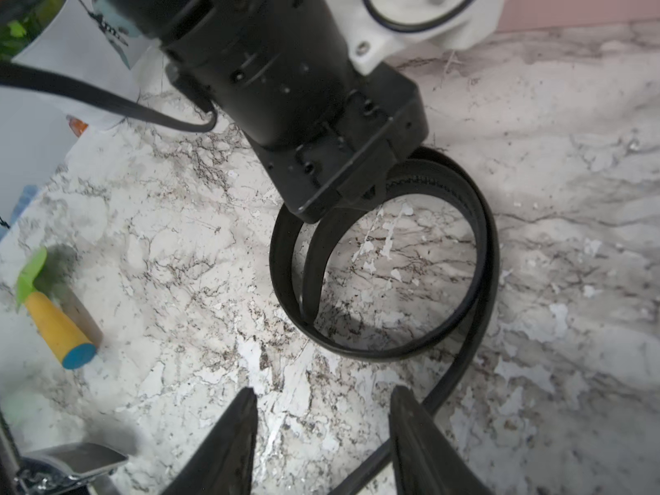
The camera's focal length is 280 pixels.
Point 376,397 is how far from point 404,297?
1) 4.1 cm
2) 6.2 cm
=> 2
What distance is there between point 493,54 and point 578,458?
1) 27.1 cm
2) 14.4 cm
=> 1
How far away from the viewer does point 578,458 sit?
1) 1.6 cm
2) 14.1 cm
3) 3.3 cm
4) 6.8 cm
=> 2
